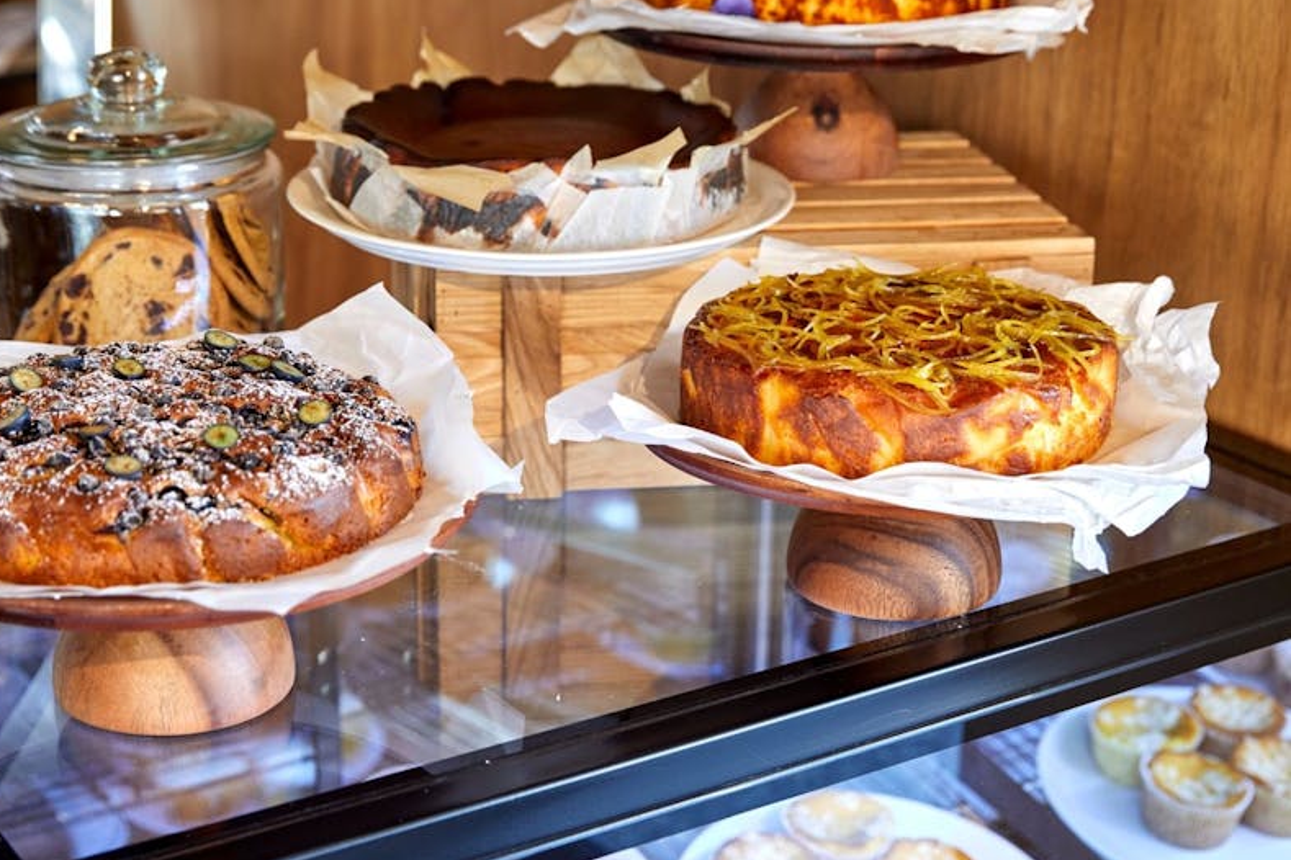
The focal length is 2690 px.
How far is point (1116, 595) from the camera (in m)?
1.398
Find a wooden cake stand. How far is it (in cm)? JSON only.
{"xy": [167, 654], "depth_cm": 130.0}
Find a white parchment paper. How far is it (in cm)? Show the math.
Pixel: (1056, 496)
Opposite edges: (555, 398), (1203, 427)
Size in the image = √((1203 − 555)² + (427 − 398)²) = 649 px
Real size ≈ 33.8 cm
Depth = focal length × real size ÷ size in the image = 2690 × 33.8 ÷ 649 = 140.1 cm
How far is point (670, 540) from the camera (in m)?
1.486
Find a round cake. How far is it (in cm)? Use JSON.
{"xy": [151, 466], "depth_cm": 126.6}
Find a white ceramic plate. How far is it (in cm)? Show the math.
Pixel: (553, 265)
Opposite edges: (303, 216), (794, 201)
Size in the image = √((794 − 303)² + (216 − 201)²) = 491 px
Real size ≈ 28.1 cm
Depth = focal length × real size ÷ size in the image = 2690 × 28.1 ÷ 491 = 153.9 cm
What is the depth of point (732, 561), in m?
1.460
